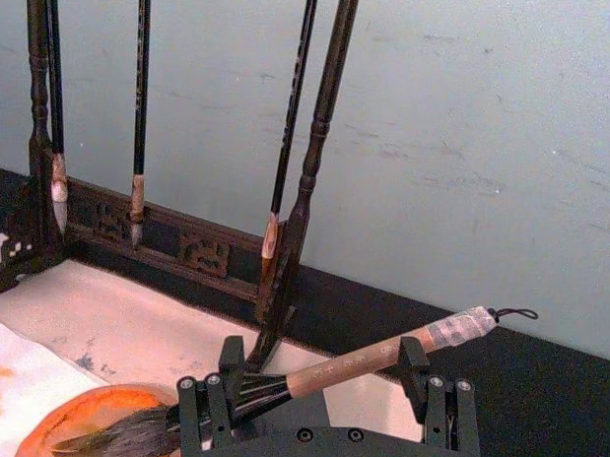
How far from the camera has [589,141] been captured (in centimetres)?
37.6

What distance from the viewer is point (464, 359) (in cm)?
39.2

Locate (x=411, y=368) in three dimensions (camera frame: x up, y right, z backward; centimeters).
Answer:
(-5.3, 4.0, -14.5)

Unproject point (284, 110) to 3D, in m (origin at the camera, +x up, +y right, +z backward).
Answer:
(0.139, -0.024, -0.457)

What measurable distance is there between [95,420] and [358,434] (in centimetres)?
21.5

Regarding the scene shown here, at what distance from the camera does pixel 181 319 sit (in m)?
0.37

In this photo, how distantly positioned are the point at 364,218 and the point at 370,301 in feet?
0.33

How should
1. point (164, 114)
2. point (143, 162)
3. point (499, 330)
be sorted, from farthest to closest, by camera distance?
point (164, 114) → point (499, 330) → point (143, 162)

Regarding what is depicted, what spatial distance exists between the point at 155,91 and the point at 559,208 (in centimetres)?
49.7

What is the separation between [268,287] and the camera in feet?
1.01

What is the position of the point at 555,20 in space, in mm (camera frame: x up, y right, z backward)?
(191, 229, -351)

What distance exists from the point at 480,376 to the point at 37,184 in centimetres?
45.5

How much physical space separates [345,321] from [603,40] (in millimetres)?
358

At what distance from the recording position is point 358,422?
0.30 m

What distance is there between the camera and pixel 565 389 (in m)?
0.37

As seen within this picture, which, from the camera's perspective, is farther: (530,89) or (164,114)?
(164,114)

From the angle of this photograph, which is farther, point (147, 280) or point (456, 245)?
point (456, 245)

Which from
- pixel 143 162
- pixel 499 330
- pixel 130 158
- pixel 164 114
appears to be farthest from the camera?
pixel 130 158

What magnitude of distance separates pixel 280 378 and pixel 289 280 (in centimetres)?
11.1

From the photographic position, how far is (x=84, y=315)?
35.2cm

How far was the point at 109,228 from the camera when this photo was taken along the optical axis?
35.9 centimetres

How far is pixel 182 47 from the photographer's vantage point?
1.533 ft

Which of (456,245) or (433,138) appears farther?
(456,245)
